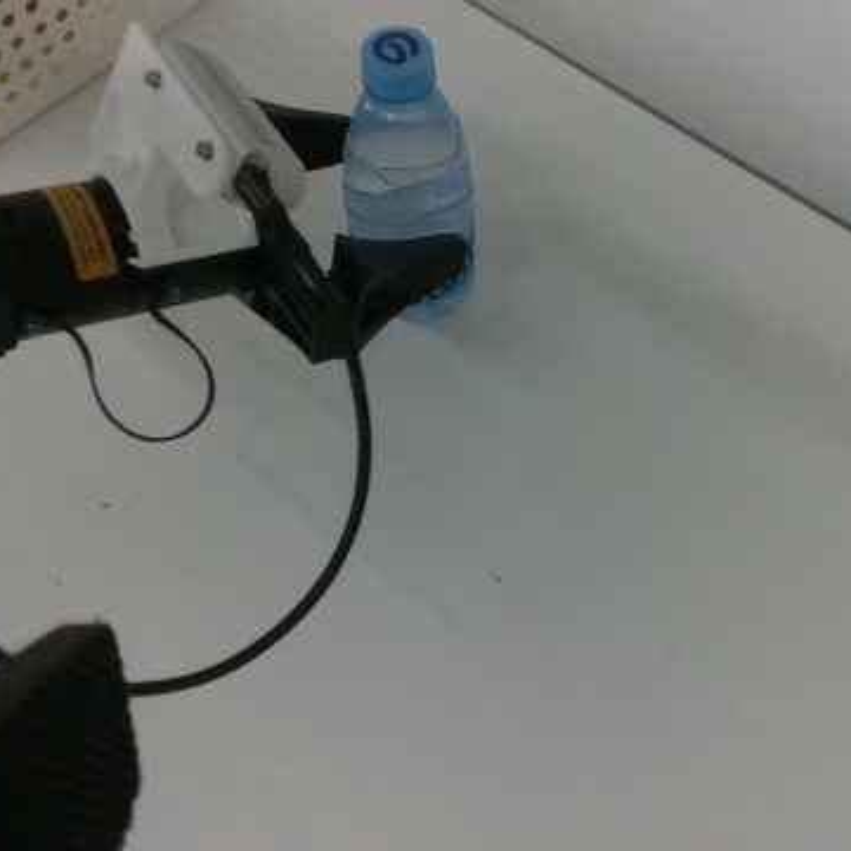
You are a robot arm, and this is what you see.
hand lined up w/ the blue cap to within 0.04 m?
No.
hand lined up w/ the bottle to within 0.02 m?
No.
